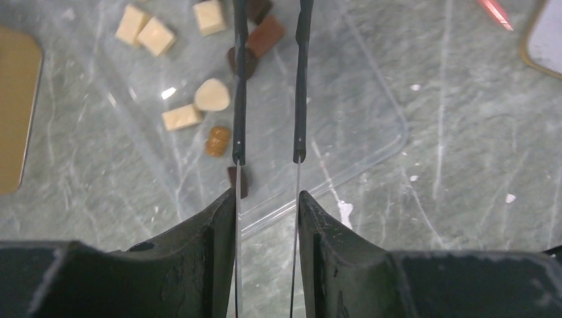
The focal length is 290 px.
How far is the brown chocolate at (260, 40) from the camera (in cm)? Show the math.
Real size ≈ 3.6 cm
Edge pixels: (251, 50), (278, 22)
Size in the image = sqrt((278 - 251)^2 + (50 - 22)^2) = 39 px
Depth = focal length * real size / size in the image = 290 * 3.6 / 39 = 26.8 cm
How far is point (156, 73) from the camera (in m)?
0.298
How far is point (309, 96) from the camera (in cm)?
29.6
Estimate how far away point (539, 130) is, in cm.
29.2
